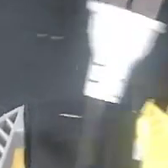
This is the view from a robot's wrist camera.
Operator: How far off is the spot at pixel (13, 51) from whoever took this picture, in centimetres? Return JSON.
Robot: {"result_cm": 17}
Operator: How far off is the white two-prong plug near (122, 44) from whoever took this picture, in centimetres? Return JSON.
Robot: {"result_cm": 15}
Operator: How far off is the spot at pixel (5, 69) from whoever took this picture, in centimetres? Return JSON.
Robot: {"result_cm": 17}
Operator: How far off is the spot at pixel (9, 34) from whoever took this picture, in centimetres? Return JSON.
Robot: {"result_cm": 17}
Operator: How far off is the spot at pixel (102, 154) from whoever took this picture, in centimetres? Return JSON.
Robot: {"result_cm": 17}
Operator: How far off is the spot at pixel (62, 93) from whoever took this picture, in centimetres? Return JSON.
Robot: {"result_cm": 17}
